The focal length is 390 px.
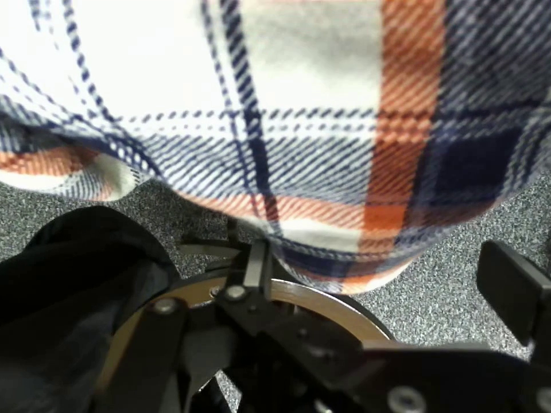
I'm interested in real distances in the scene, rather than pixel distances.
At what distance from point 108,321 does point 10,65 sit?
0.868ft

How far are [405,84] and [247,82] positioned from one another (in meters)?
0.033

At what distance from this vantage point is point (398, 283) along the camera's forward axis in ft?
2.906

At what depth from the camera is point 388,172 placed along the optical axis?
0.316 feet

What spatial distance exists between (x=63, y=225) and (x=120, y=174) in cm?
32.9

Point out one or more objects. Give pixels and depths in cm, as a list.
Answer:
- black jacket (50, 275): 36.5 cm

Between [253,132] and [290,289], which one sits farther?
[290,289]

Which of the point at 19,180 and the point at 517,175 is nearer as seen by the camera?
the point at 517,175

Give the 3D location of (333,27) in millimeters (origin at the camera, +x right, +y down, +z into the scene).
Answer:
(11, -35, 77)

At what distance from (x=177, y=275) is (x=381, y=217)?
40.8 cm

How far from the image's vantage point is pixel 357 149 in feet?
0.300

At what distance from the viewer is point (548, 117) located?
8.5 centimetres

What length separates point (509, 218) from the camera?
81.9cm

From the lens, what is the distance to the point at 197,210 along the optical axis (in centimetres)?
88.5

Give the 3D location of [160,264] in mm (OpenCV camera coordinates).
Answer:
(-128, 65, 449)

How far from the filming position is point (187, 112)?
0.090m

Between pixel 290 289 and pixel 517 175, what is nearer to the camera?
pixel 517 175

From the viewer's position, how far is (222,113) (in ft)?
0.292
